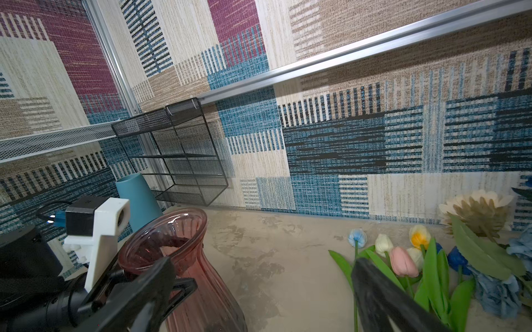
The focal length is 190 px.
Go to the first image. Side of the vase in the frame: left.
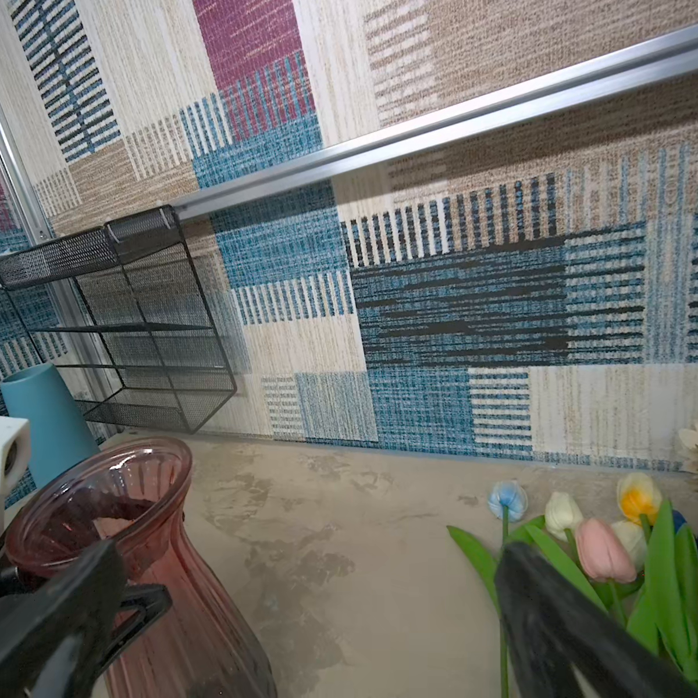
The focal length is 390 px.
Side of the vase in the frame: left.
